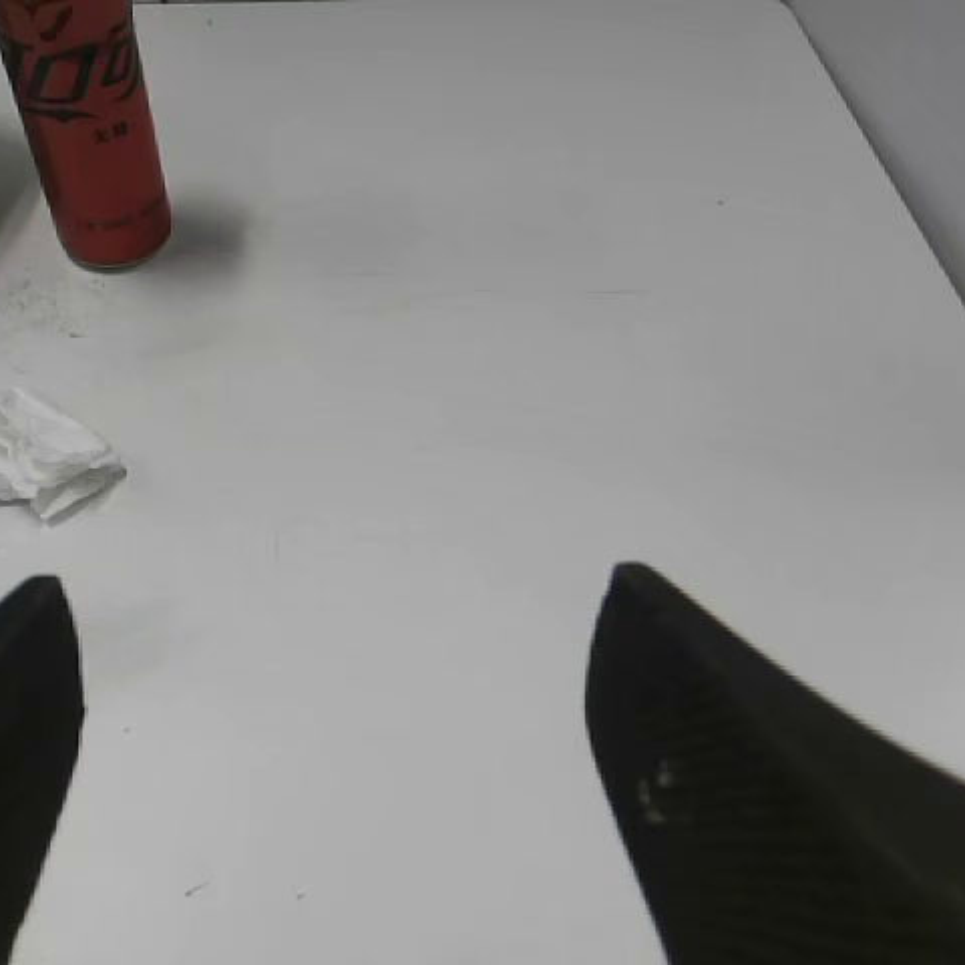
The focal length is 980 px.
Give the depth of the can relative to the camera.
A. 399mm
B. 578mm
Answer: A
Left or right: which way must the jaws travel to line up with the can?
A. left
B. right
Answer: A
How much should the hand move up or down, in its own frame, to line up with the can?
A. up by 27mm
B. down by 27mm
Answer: A
